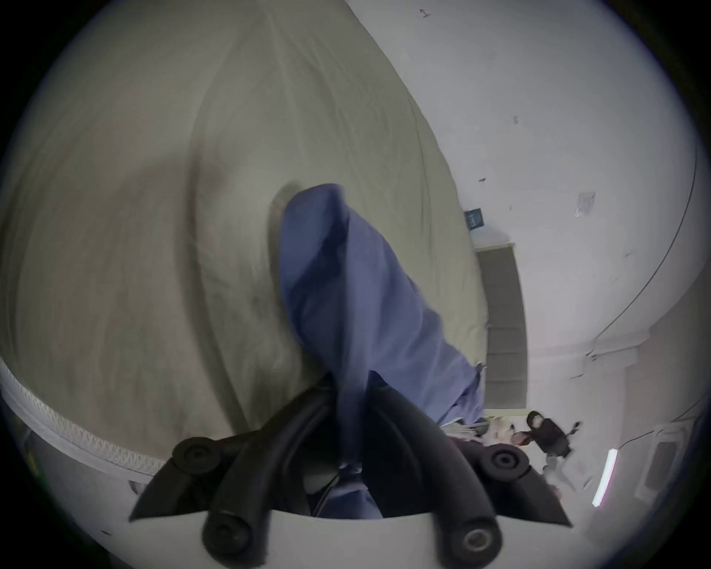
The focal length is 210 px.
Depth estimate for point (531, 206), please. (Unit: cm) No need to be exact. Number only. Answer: 102
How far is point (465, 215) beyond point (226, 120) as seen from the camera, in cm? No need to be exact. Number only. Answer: 120
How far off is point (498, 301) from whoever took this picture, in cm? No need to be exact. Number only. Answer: 116
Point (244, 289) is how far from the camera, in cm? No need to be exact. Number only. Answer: 8
